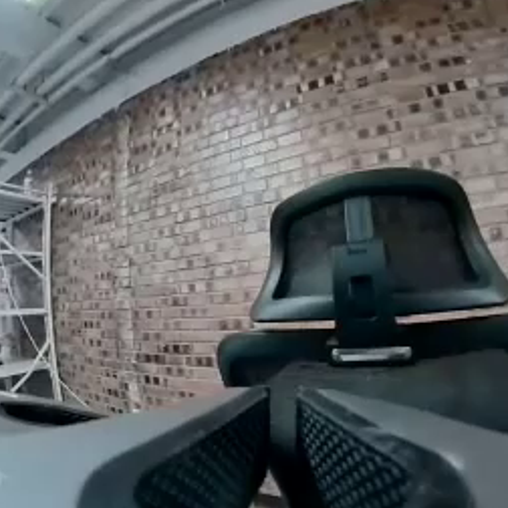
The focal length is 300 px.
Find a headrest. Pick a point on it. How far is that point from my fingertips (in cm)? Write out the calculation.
Where the fingertips would meet: pixel (263, 380), depth ≈ 10.7 cm
Headrest: pixel (414, 216), depth ≈ 37.1 cm
Ahead = object depth - fingertip depth = 37.1 - 10.7 = 26.4 cm
Right of the fingertips ≈ 17.6 cm
Down from the fingertips ≈ -7.9 cm
Straight-line distance = √(ahead² + right² + down²) = √(26.4² + 17.6² + (-7.9)²) = 32.7 cm
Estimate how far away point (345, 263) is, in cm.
33.0
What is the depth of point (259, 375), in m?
0.415
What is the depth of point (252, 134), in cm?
137.3
